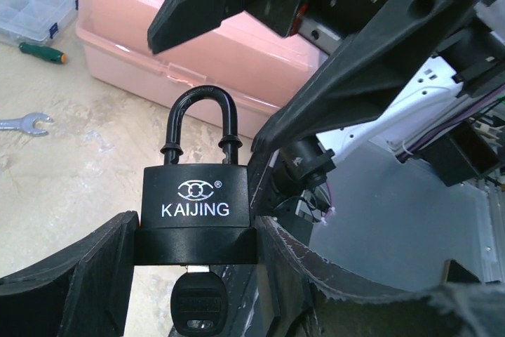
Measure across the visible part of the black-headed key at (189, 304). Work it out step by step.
Physical size ~ 2.6 cm
Opposite edges: (170, 304), (226, 304)
Size in the image = 226 - 170 = 56 px
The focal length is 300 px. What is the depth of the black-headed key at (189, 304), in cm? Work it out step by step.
Distance = focal length * physical size / size in the image = 300 * 2.6 / 56 = 13.9 cm
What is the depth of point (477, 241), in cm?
67.5
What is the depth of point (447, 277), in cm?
58.4
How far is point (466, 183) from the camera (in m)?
0.77
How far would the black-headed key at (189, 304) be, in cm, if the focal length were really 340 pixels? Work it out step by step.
Distance = focal length * physical size / size in the image = 340 * 2.6 / 56 = 15.8 cm
